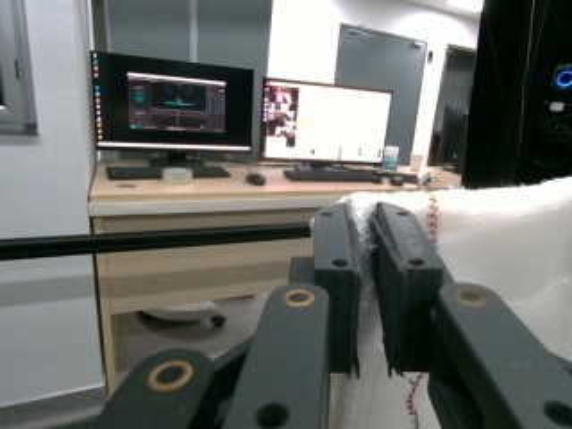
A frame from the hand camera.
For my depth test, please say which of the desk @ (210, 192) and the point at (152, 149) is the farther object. The point at (152, 149)
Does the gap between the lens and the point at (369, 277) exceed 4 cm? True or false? True
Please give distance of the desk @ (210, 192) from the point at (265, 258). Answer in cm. 34.1 cm
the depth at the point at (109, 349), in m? 1.362 m
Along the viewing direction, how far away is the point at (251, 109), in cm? 170.1 cm
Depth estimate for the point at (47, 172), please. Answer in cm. 112.8 cm
